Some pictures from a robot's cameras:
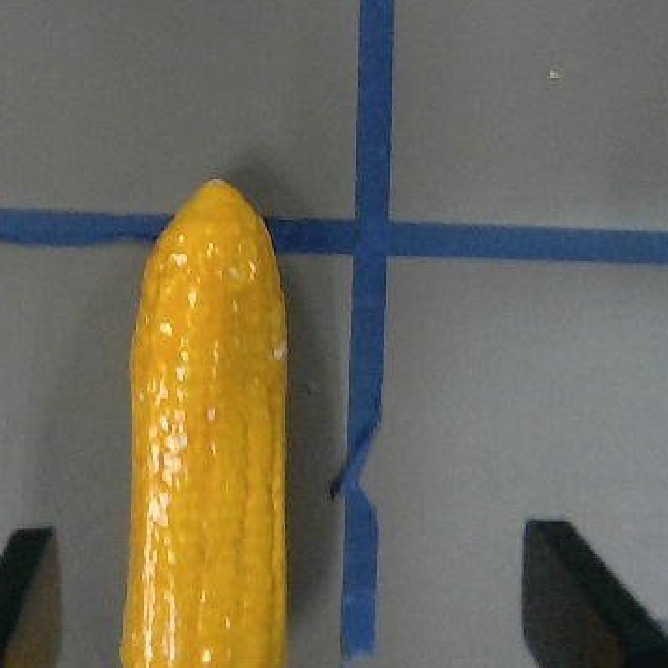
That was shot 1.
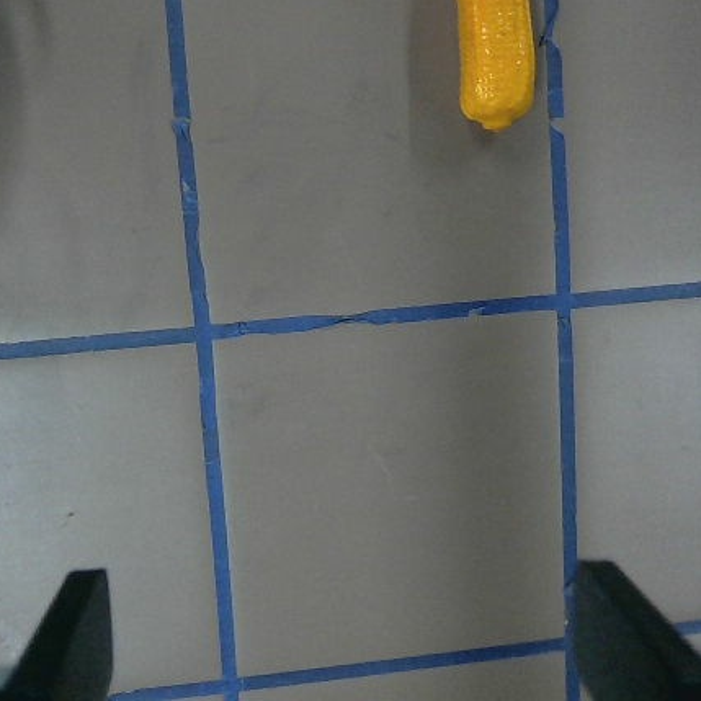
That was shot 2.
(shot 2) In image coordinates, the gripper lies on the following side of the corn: left.
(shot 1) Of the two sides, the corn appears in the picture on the left.
